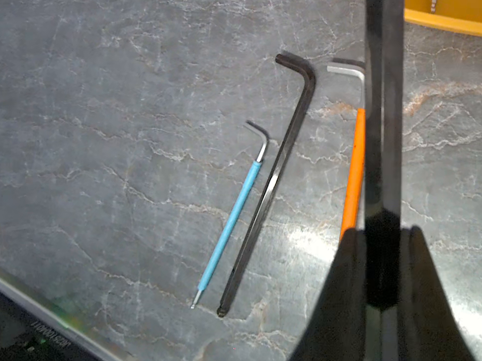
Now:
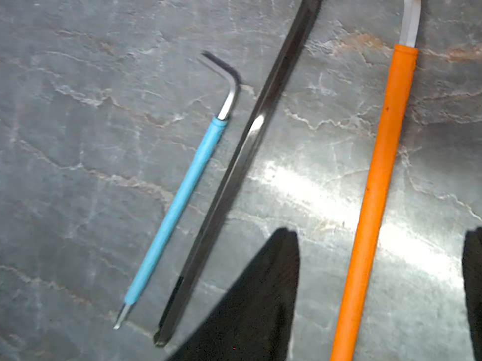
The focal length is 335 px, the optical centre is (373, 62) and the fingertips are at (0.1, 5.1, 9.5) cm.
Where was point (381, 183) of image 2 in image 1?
[355, 194]
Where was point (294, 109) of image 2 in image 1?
[302, 152]
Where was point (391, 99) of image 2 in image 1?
[358, 141]
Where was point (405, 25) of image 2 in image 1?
[364, 96]
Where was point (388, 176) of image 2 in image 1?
[359, 189]
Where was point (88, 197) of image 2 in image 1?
[173, 221]
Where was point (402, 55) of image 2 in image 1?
[363, 114]
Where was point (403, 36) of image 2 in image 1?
[364, 102]
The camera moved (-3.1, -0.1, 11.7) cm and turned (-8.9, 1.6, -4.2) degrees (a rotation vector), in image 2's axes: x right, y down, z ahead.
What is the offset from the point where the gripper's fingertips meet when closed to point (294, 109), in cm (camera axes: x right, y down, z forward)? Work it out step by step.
In image 1: (302, 152)
Lens distortion: small, but non-square pixels can throw off triangulation
Depth ≈ 17.1 cm
Right of the camera ≈ -4.1 cm
Down from the camera ≈ 2.2 cm
From the fingertips = (right, down, depth) − fingertips = (-4.1, 2.2, 17.1) − (0.1, 5.1, 9.5) = (-4.2, -2.9, 7.6) cm
Between the fingers? no
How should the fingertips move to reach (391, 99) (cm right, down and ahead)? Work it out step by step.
In image 1: (358, 141)
Lens distortion: small
Corrected for the turn = (358, 141) rotated by (8.9, -1.6, 4.2) degrees = (345, 86)
Disparity in x = 345 − 391 = -46 px
Pixels from centre = 345 − 373 = -28 px
Depth = (focal length × move right − pixels from centre × move ahead) / disparity = (335 × (-3.1) − (-28) × 11.7) / (-46) = (-1038.5 − (-327.6)) / (-46) = -710.9 / (-46) = 15.5 cm
Right of the camera = (x − centre x) × depth / focal length = (391 − 373) × 15.5 / 335 = 0.8 cm
Down from the camera = (y − centre y) × depth / focal length = (99 − 62) × 15.5 / 335 = 1.7 cm
From the fingertips = (right, down, depth) − fingertips = (0.8, 1.7, 15.5) − (0.1, 5.1, 9.5) = (0.7, -3.4, 6.0) cm
Between the fingers? no
